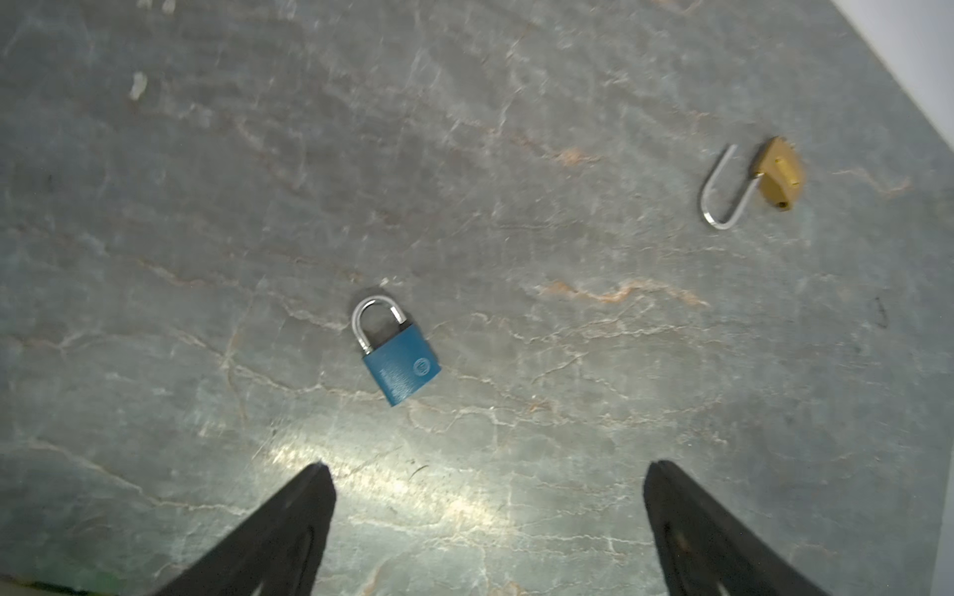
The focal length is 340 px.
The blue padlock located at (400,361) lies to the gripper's left.
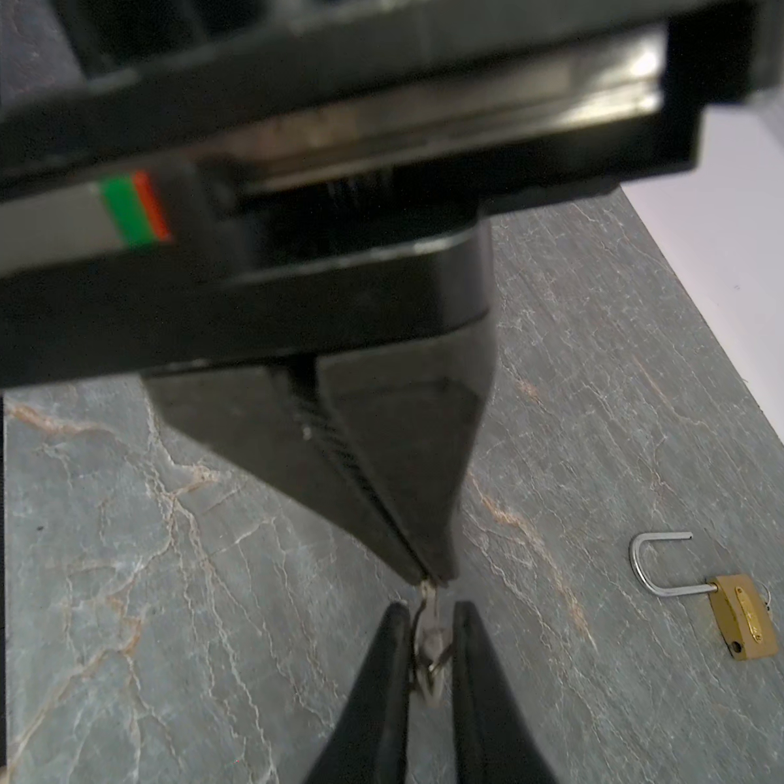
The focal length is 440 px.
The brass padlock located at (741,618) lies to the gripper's right.
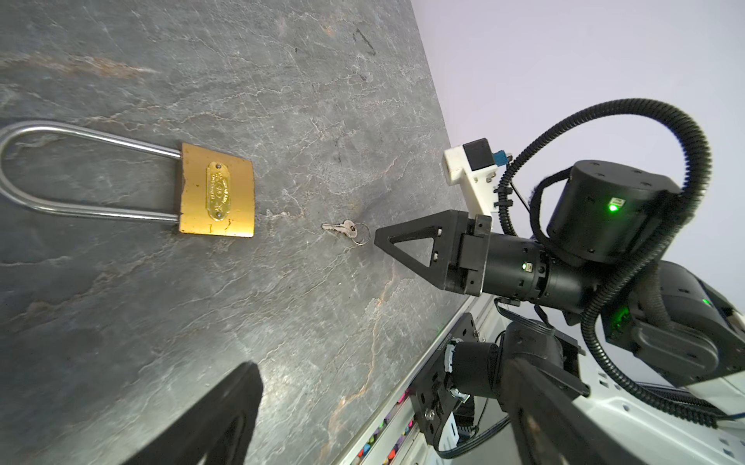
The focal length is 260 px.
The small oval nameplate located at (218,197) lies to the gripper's left.
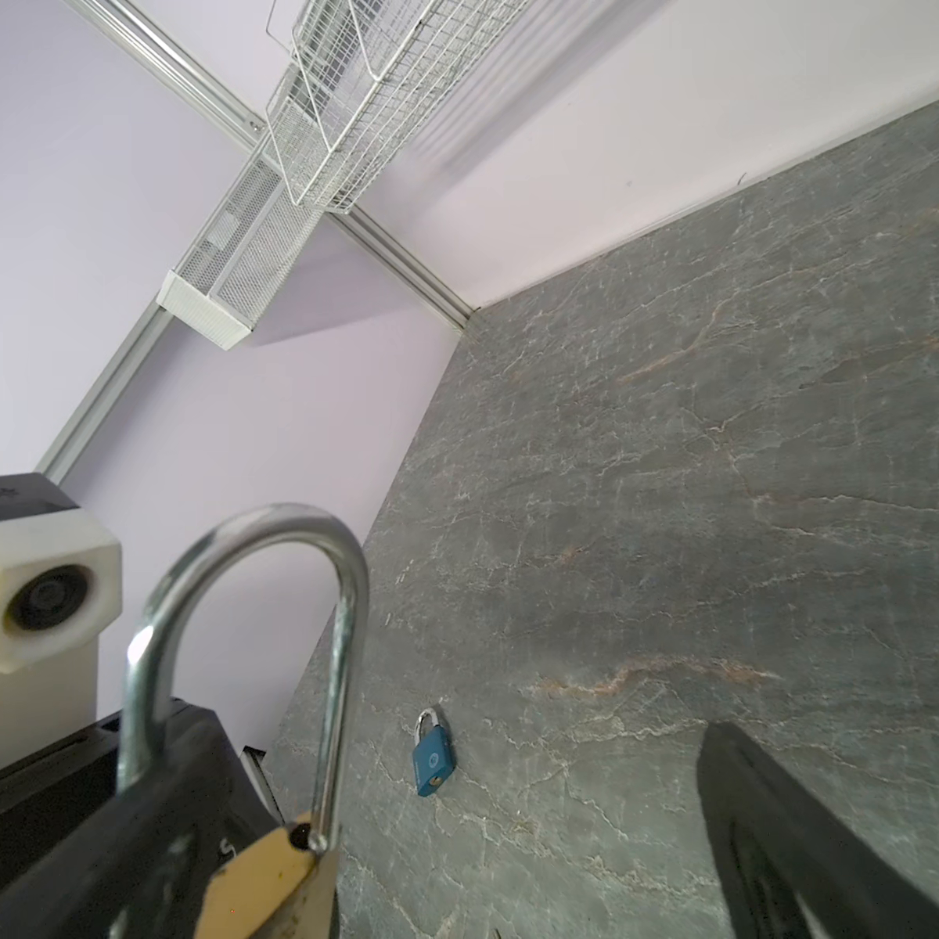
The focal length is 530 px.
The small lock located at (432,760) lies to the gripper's left.
